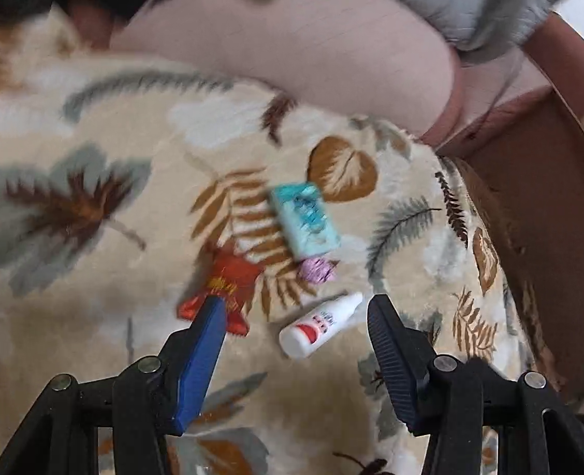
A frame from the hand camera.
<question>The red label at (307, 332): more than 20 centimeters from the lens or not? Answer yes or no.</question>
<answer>yes</answer>
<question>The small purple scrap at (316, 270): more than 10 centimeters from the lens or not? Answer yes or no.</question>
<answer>yes</answer>
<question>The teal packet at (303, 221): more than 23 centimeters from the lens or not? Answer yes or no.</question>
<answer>yes</answer>
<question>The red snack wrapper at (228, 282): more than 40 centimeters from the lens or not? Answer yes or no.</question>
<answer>no</answer>
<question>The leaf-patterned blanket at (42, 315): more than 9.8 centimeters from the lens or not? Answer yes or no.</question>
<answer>yes</answer>
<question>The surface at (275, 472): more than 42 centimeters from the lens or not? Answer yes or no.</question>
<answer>no</answer>
